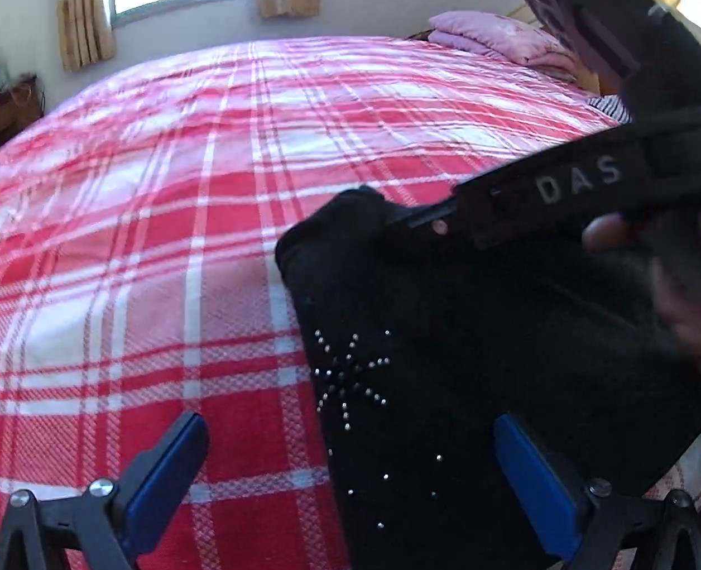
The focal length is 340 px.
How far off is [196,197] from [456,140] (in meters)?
0.231

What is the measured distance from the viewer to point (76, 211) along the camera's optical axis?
20.0 cm

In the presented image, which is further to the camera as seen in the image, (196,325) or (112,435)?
(196,325)

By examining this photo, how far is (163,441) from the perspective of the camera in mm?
81

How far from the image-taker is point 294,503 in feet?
0.325

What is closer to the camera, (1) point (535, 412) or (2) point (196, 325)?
(1) point (535, 412)

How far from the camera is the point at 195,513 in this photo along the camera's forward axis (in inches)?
3.57

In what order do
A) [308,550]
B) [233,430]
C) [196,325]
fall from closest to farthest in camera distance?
[308,550] → [233,430] → [196,325]

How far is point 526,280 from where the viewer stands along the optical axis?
5.37 inches

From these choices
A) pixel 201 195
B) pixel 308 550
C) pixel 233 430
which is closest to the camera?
pixel 308 550

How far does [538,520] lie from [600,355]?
0.085 m

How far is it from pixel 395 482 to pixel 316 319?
0.061m

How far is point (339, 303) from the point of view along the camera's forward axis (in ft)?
0.403

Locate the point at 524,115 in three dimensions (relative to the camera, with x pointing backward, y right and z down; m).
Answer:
(-0.416, 0.256, -0.257)

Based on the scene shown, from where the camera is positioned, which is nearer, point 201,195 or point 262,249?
point 262,249

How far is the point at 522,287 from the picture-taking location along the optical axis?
13.6 centimetres

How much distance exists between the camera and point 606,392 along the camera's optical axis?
0.348 ft

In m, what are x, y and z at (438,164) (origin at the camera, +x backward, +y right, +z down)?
(-0.249, 0.068, -0.095)

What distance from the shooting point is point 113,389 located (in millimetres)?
116

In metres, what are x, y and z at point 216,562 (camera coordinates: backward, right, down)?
(-0.080, -0.045, 0.092)

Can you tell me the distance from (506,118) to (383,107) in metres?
0.170

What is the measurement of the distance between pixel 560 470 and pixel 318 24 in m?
2.362

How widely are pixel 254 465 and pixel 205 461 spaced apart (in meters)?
0.019
